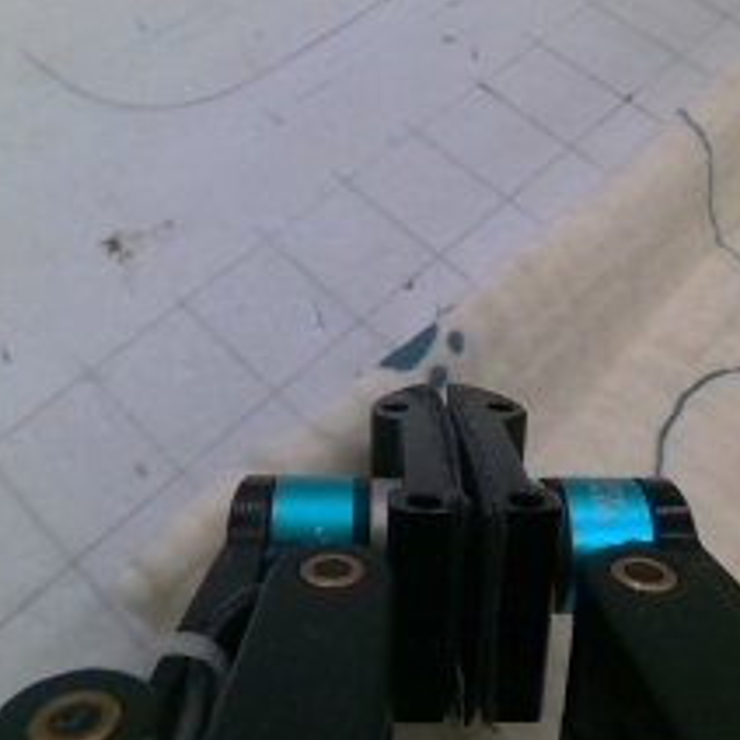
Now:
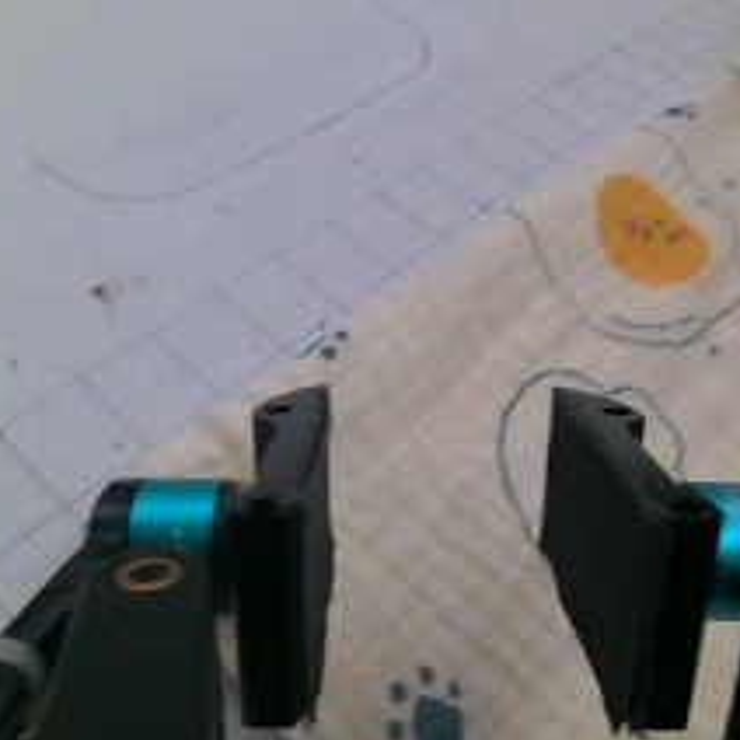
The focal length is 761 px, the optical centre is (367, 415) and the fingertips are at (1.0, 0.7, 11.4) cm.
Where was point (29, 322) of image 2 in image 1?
[25, 293]
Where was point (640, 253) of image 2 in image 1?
out of view
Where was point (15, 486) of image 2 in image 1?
[9, 533]
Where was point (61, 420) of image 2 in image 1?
[67, 434]
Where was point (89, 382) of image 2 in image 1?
[102, 377]
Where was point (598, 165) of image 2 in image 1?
out of view
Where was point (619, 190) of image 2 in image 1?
out of view
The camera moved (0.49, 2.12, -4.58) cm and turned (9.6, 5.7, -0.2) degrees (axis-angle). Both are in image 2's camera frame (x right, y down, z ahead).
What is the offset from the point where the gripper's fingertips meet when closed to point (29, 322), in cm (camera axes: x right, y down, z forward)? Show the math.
In image 1: (25, 293)
Lens distortion: small
Corrected for the turn = (25, 293) rotated by (-9.6, -5.7, 0.2) degrees = (-65, 417)
Parallax in y = 417 - 322 = 95 px
Pixels from centre = 417 - 415 = 2 px
Depth = (focal length · move down - pixels from centre · move ahead) / parallax = (761 · 2.12 - 2 · (-4.58)) / 95 = (1613.32 - (-9.16)) / 95 = 1622.48 / 95 = 17.1 cm
Right of the camera = (x - centre x) · depth / focal length = (29 - 367) · 17.1 / 761 = -7.6 cm
Down from the camera = (y - centre y) · depth / focal length = (322 - 415) · 17.1 / 761 = -2.1 cm
Offset = (right, down, depth) - fingertips = (-7.6, -2.1, 17.1) - (1.0, 0.7, 11.4) = (-8.6, -2.8, 5.7) cm
Between the fingers? no
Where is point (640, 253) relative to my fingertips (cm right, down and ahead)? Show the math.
In image 1: out of view, so can't triangulate
Estimated depth ≈ 20.9 cm
Right of the camera = (x - centre x) · depth / focal length = (640 - 367) · 20.9 / 761 = 7.5 cm
Down from the camera = (y - centre y) · depth / focal length = (253 - 415) · 20.9 / 761 = -4.4 cm
Offset = (right, down, depth) - fingertips = (7.5, -4.4, 20.9) - (1.0, 0.7, 11.4) = (6.5, -5.1, 9.5) cm
Between the fingers? no
